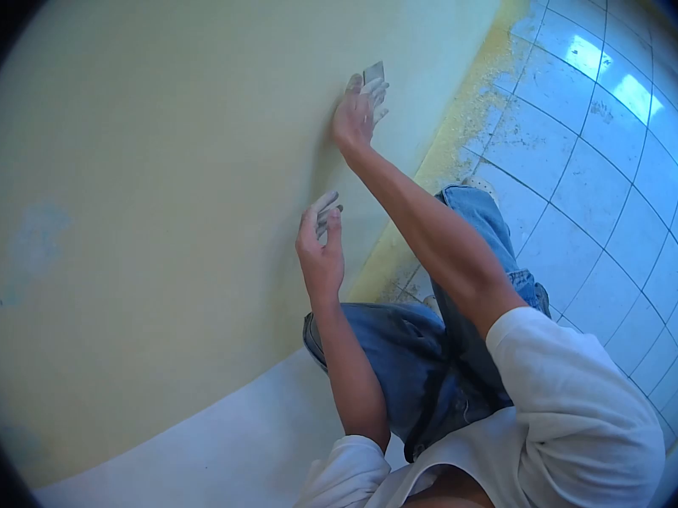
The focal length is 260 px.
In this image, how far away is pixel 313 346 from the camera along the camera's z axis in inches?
17.63

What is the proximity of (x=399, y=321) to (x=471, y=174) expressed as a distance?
25.11 inches

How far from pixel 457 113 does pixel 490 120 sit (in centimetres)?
12.7

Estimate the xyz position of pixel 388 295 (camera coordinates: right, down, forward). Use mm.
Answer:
(203, 171, 1054)

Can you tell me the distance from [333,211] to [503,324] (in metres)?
0.283

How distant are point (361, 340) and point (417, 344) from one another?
0.135m

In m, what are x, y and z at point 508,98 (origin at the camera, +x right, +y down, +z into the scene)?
(0.611, -0.575, 0.673)

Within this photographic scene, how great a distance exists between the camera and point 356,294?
3.710 ft

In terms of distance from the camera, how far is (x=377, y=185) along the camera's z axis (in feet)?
1.160

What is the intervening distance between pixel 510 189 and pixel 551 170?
0.607 feet

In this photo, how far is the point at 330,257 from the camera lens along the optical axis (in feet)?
1.230

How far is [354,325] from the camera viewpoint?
45.6 cm

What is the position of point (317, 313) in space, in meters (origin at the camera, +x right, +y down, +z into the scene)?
(-0.032, 0.090, 0.386)

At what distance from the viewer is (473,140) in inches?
30.96

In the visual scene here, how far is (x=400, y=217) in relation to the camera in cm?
33.5

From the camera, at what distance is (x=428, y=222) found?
296mm

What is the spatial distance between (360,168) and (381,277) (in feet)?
2.427

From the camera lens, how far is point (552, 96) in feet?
1.854
